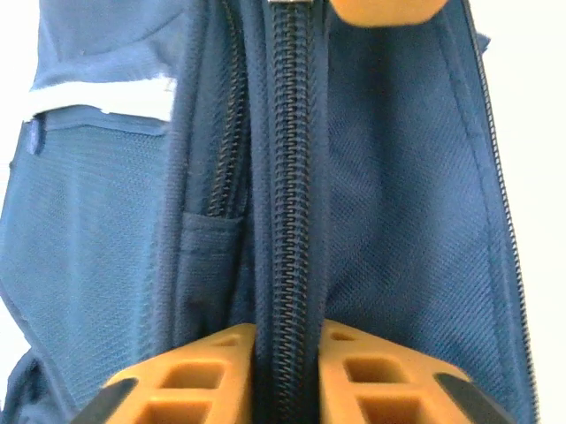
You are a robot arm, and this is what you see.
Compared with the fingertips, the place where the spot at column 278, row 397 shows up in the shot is lower.
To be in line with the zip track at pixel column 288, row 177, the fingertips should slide 1 millimeter right.
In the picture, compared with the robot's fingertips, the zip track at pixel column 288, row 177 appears higher.
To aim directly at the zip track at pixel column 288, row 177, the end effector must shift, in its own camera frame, up.
